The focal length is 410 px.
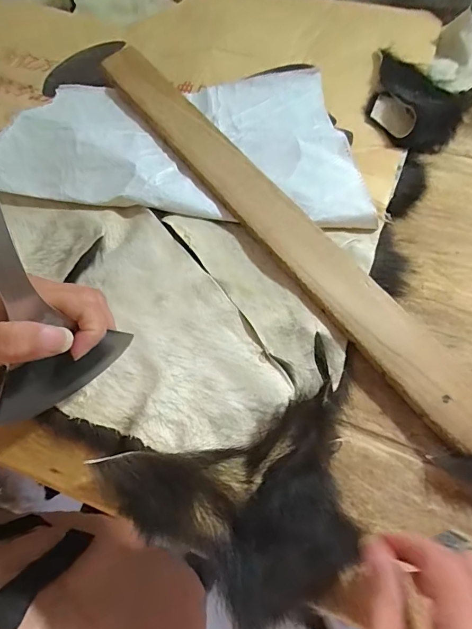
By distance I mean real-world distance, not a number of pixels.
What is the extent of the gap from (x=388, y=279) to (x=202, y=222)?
0.168m

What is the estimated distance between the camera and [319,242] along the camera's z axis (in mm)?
339

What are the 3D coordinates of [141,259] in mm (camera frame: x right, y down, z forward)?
(-82, -48, 347)

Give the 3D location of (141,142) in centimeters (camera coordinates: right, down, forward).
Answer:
(-9.4, -17.1, 39.6)

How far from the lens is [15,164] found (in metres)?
0.373

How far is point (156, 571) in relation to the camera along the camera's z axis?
0.544 metres

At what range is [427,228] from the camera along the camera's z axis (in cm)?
37.3

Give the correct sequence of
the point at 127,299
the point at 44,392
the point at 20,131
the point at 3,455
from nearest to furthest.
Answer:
the point at 44,392 → the point at 3,455 → the point at 127,299 → the point at 20,131

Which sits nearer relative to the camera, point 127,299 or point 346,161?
point 127,299

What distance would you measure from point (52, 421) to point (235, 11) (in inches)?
19.45

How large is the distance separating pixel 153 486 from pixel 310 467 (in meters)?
0.101

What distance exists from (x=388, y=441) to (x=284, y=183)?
0.756 feet

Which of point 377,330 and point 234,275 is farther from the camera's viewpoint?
point 234,275

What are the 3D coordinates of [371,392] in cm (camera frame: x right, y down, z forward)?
(10.1, 5.8, 30.8)

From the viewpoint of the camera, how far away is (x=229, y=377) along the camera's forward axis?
0.303 metres

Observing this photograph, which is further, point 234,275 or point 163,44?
point 163,44

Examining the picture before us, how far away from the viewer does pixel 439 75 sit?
44.1 cm

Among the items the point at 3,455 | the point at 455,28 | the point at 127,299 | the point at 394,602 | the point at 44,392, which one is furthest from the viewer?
the point at 455,28

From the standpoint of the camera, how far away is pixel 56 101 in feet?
1.330

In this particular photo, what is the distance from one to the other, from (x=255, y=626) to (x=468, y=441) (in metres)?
0.175

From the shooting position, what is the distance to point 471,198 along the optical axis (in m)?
0.391

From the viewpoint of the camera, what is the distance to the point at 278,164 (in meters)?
0.376

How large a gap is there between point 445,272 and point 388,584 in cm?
24.6
